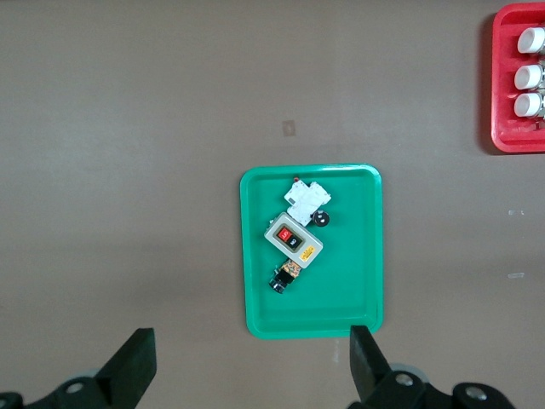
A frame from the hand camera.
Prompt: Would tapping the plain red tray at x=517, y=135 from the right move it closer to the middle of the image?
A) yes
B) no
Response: A)

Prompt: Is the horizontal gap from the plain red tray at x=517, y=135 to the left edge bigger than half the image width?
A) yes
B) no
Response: A)

